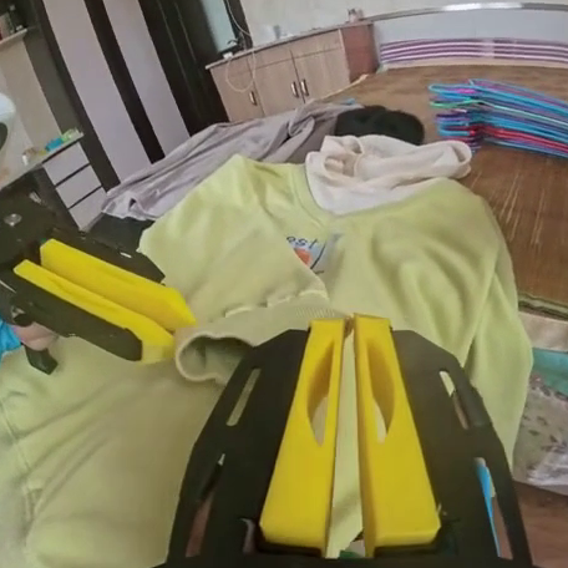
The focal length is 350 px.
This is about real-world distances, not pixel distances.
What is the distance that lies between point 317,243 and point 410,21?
2.46m

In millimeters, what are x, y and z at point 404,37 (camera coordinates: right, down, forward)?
(774, -1805, 2091)

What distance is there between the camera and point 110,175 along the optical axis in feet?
10.93

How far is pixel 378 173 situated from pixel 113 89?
11.989ft

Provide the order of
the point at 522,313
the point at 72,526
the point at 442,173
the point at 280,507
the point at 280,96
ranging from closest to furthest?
the point at 280,507
the point at 72,526
the point at 522,313
the point at 442,173
the point at 280,96

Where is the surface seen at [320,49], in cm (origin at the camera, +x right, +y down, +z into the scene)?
(18.3, -159.7, 209.2)

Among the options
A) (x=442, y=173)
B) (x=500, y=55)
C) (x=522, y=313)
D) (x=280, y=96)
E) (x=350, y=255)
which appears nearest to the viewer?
(x=522, y=313)

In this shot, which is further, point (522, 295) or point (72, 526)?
point (522, 295)

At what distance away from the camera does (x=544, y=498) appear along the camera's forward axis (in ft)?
1.87

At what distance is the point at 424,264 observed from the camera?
0.37 metres

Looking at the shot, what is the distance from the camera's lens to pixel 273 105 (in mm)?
2617

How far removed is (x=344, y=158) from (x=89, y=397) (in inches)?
23.46

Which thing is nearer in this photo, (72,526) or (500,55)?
(72,526)

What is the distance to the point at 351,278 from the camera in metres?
0.37

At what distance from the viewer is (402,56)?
7.138 feet

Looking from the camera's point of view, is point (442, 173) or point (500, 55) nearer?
point (442, 173)

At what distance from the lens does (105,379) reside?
0.34 meters

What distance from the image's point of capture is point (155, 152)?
11.883 feet

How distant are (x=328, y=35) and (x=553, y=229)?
2.24 meters

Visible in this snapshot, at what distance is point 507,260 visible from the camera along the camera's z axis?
0.35 meters

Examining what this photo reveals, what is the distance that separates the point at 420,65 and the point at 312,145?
192.5 cm

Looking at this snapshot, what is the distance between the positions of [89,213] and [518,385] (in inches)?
147.89

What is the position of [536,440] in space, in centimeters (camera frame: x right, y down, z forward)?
(33.9, 21.0, 35.9)
